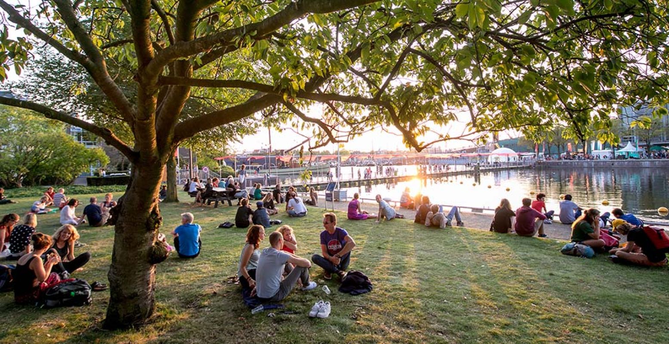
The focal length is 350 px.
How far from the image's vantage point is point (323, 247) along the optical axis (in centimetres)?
607

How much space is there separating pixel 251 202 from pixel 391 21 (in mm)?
15675

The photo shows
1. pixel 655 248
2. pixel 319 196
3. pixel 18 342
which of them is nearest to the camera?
pixel 18 342

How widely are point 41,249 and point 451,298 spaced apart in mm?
5816

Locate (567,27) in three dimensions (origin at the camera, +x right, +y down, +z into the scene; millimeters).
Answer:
(2288, -1419, 3404)

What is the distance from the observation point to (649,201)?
24719 millimetres

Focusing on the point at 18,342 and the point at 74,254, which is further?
the point at 74,254

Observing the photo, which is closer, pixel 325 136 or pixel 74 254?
pixel 325 136

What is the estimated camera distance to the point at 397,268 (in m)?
6.47

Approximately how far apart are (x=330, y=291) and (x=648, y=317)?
13.6 ft

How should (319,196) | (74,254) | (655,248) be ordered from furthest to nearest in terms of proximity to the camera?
(319,196) > (74,254) > (655,248)

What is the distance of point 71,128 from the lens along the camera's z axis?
38219 mm

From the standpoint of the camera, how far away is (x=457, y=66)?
8.43 ft

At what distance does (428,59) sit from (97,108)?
16.0 m

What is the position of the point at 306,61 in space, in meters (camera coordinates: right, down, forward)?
(-0.28, -1.12, 3.52)

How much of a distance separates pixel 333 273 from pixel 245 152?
69.4m

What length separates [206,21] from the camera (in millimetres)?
4129

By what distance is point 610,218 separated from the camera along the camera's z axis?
11352 millimetres

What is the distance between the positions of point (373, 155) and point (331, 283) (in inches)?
1439

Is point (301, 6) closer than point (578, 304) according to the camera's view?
Yes

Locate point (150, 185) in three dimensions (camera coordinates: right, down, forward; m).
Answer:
(-2.16, 0.15, 4.08)

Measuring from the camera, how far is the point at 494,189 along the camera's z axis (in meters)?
36.0

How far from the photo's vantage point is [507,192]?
33.1m
